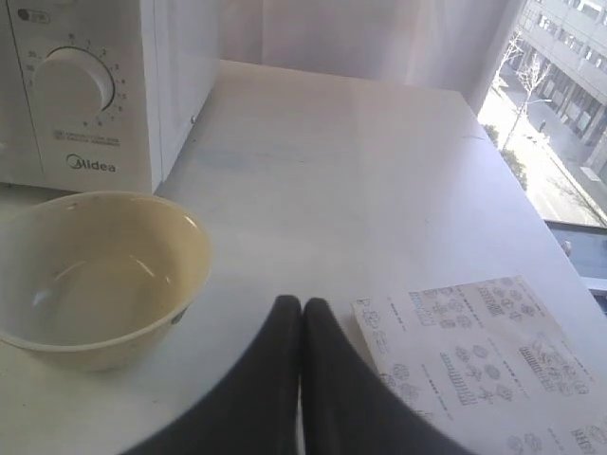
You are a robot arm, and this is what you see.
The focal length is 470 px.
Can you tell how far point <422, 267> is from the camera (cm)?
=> It's roughly 39.8 centimetres from the lens.
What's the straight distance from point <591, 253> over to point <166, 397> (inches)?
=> That's roughly 68.3 inches.
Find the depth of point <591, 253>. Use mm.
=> Estimated at 1634 millimetres.
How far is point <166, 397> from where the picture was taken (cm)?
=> It's roughly 27.7 centimetres from the lens.
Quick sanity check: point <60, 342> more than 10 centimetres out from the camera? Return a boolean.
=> True
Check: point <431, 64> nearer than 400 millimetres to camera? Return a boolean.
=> False
